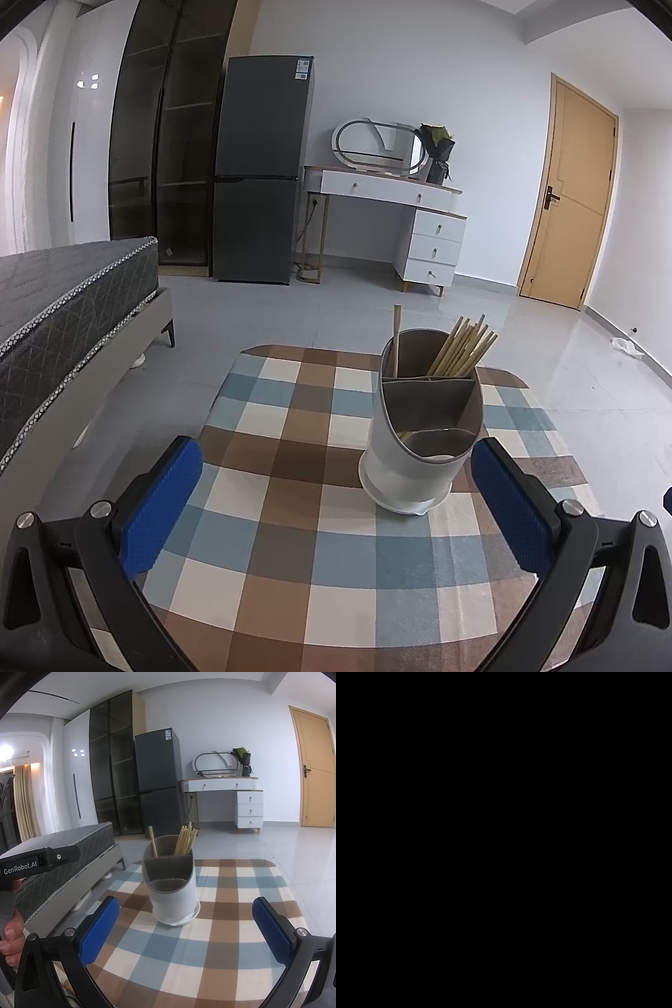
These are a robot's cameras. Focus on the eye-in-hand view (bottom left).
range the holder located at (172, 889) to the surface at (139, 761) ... 6 ft
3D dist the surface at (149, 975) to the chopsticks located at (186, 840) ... 1 ft
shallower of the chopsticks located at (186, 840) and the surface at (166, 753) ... The chopsticks located at (186, 840)
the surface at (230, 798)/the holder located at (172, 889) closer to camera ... The holder located at (172, 889)
